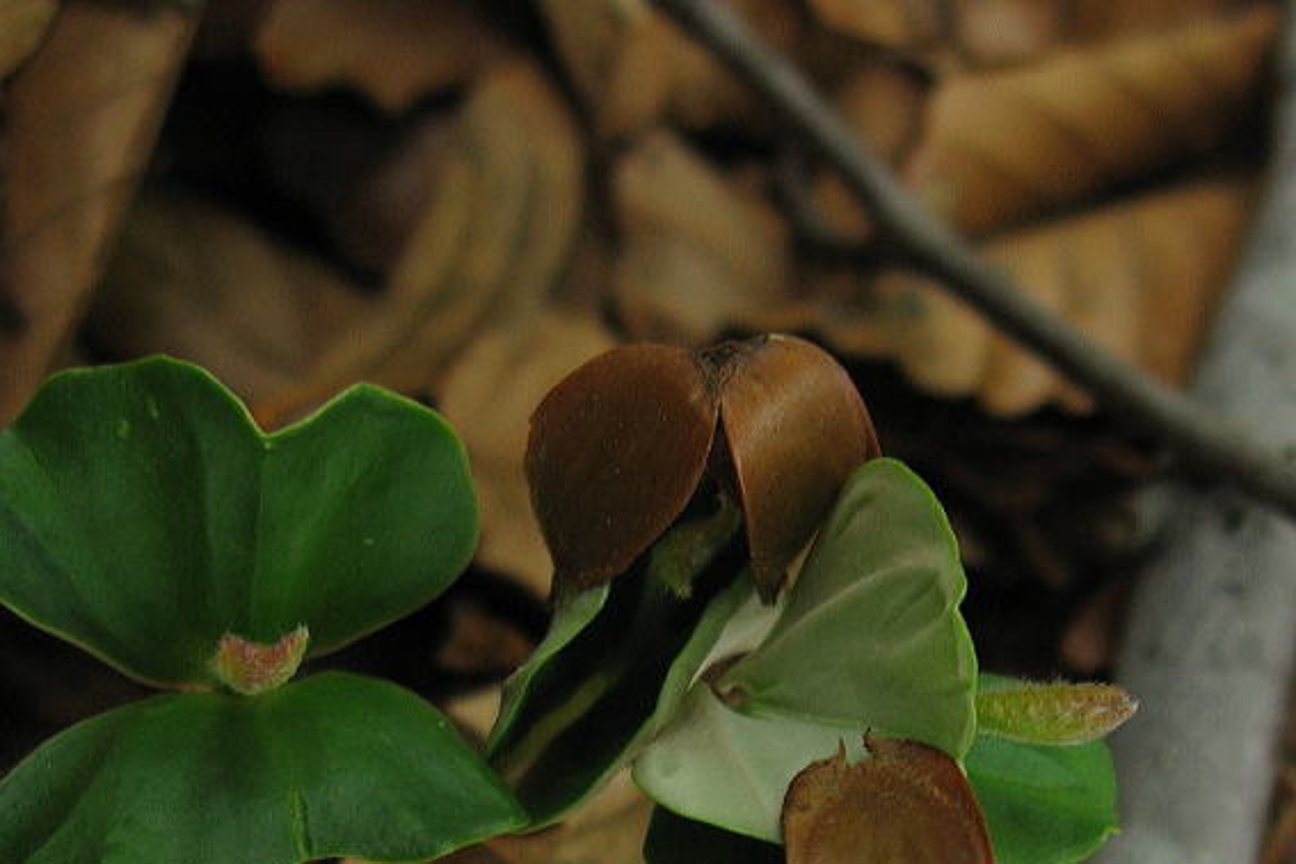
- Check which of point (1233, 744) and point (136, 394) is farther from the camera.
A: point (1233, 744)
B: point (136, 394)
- A
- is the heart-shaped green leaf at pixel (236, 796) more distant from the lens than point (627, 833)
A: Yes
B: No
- B
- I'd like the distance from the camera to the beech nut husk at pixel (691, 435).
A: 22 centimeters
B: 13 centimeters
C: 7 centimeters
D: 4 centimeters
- B
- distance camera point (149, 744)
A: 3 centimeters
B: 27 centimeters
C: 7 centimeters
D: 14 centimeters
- D
